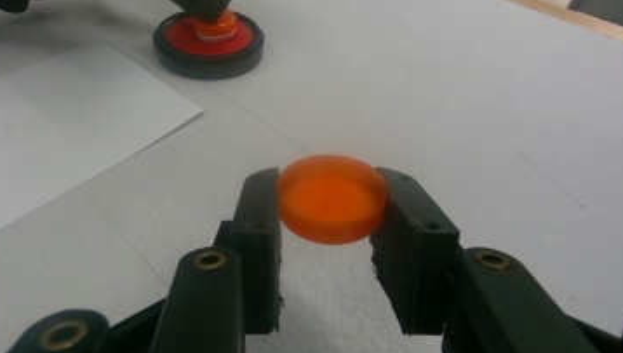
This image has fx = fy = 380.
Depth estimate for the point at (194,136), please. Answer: 0.190 m
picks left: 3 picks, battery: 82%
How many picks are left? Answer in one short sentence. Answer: There are 3 picks left.
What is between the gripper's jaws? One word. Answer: Disc
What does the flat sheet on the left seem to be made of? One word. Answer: Paper
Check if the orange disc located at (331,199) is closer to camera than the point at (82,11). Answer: yes
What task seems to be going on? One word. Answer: Grasping
